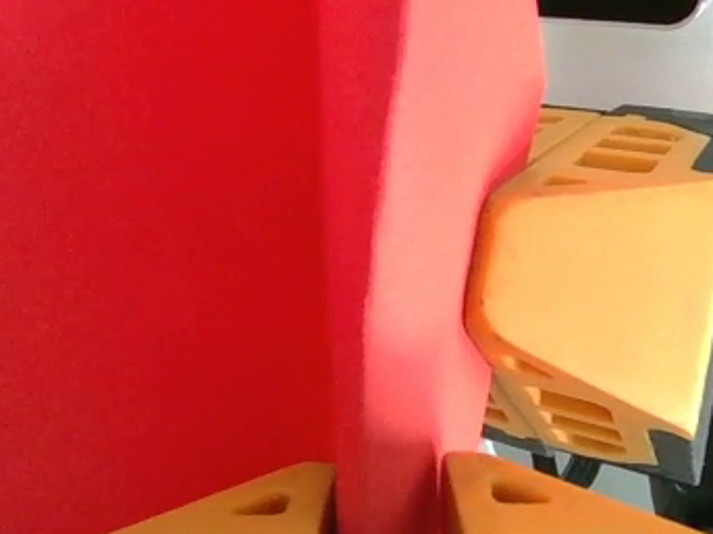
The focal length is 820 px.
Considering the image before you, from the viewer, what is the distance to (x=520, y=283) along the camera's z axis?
93mm

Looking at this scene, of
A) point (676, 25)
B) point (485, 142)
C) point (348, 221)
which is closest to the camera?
point (348, 221)

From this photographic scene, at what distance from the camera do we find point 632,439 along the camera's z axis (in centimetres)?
10.9

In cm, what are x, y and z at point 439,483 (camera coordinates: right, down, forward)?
(0.9, 2.4, 9.3)

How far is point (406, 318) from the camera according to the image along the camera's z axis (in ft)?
0.257

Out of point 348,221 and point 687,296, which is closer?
point 348,221

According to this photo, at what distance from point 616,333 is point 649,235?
0.040 feet

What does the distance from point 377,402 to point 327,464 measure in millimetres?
17

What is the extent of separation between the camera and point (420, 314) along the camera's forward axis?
0.080 metres

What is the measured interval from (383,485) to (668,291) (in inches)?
1.69

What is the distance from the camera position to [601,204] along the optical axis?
95mm

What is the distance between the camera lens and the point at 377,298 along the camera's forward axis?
0.236ft

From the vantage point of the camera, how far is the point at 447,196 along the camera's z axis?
8.1 cm

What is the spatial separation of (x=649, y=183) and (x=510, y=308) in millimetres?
24

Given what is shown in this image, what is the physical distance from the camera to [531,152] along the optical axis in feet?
0.378

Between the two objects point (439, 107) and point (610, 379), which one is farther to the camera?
point (610, 379)

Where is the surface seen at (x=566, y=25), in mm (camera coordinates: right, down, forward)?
(45, -52, 170)

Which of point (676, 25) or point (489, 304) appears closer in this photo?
point (489, 304)

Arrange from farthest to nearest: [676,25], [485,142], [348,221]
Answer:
[676,25]
[485,142]
[348,221]

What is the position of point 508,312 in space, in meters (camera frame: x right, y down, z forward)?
(0.017, 0.005, 0.093)

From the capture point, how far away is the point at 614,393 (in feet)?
0.320

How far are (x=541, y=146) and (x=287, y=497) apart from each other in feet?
0.212

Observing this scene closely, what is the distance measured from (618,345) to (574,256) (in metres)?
0.012
